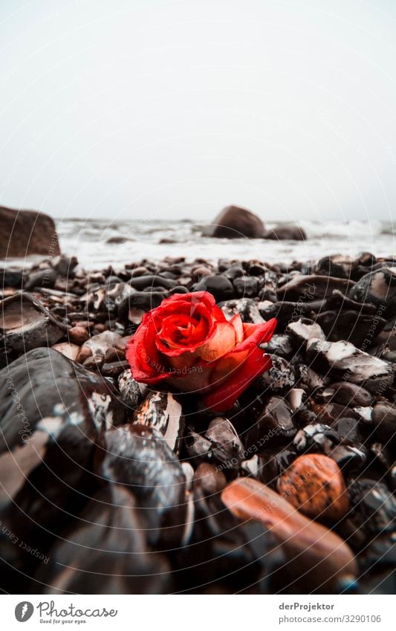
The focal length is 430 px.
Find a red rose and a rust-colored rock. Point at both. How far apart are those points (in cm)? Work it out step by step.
Red rose: pixel (199, 349), depth ≈ 21.5 cm
Rust-colored rock: pixel (294, 536), depth ≈ 19.0 cm
Difference in the image plane ≈ 9.0 cm
Depth difference = 21.5 - 19.0 = 2.5 cm
Straight-line distance = √(difference in the image plane² + depth difference²) = √(9.0² + 2.5²) = 9.3 cm
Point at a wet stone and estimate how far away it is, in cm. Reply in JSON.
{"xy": [147, 478], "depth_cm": 19.5}
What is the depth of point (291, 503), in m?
0.200
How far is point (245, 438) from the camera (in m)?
0.233
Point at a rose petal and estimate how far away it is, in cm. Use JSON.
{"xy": [238, 382], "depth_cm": 23.1}
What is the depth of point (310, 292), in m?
0.331
